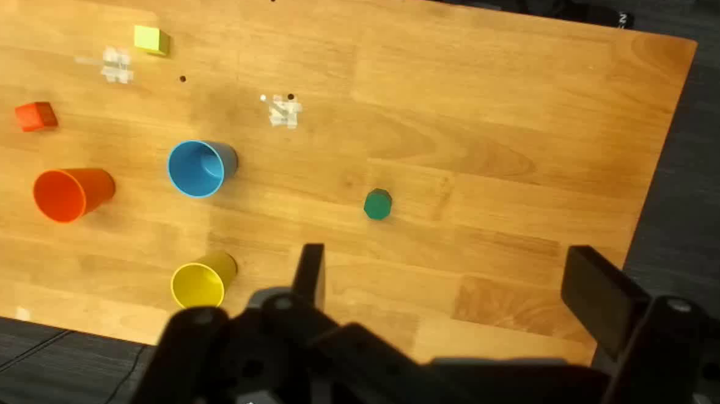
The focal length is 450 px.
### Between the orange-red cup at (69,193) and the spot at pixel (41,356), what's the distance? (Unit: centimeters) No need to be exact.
~135 cm

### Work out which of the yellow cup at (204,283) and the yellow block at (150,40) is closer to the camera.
The yellow block

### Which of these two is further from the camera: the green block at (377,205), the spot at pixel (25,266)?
The spot at pixel (25,266)

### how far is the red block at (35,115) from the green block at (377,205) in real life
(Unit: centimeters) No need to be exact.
~51 cm

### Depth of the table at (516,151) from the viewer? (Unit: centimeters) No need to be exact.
~64 cm

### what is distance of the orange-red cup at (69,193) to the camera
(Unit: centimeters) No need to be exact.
~67 cm

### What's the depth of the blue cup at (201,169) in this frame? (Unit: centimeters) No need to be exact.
~67 cm

